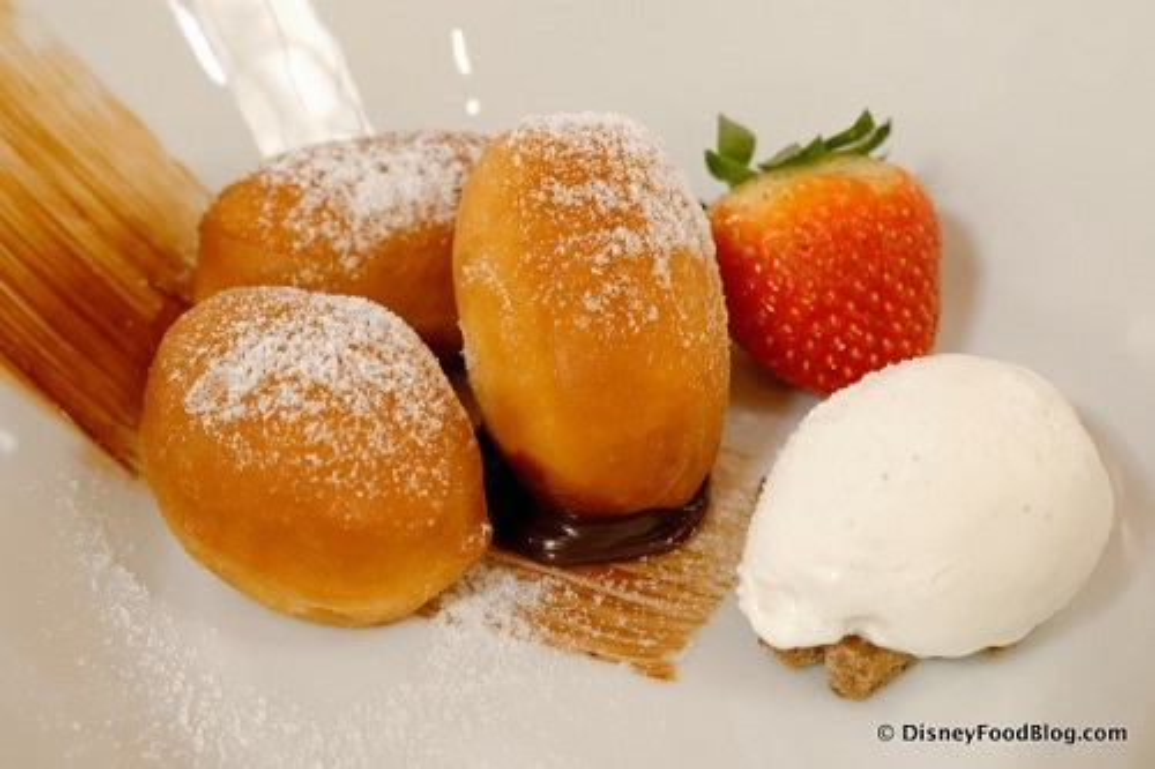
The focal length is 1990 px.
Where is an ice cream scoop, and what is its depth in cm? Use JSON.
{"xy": [927, 511], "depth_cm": 26.4}
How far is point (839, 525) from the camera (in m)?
0.27
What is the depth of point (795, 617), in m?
0.27
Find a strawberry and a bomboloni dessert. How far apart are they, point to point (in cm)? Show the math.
Strawberry: pixel (825, 255), depth ≈ 31.2 cm
Bomboloni dessert: pixel (592, 322), depth ≈ 27.8 cm
Gap across the image ≈ 3.9 cm
Depth gap = 31.2 - 27.8 = 3.4 cm
Distance = √(gap across the image² + depth gap²) = √(3.9² + 3.4²) = 5.2 cm
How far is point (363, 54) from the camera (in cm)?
38.7
